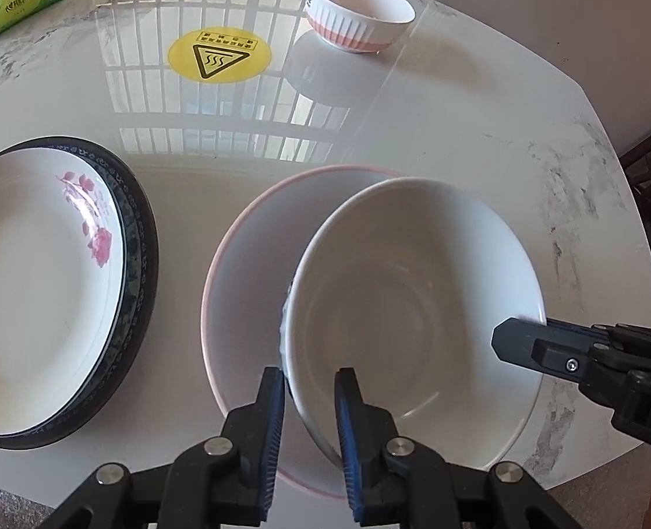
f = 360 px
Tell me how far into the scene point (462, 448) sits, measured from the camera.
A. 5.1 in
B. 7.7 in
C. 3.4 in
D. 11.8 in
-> A
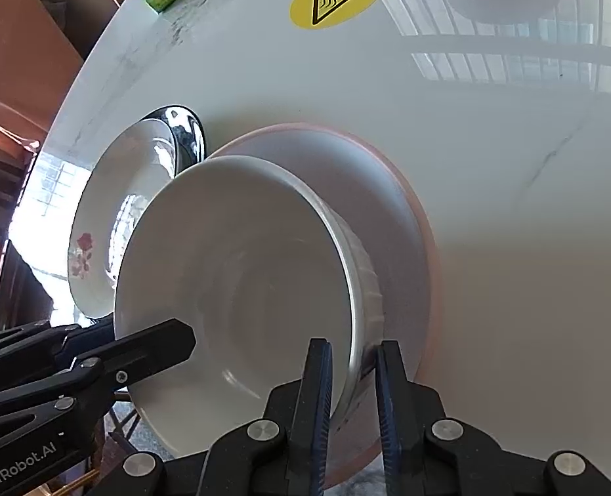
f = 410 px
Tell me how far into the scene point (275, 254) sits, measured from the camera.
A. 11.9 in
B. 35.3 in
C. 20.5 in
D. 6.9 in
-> D
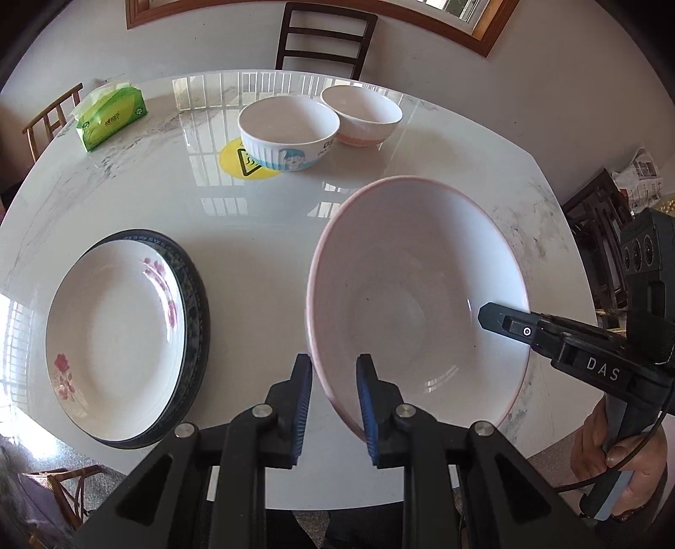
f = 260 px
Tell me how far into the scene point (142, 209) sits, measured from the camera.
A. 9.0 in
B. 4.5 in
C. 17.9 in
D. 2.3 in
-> A
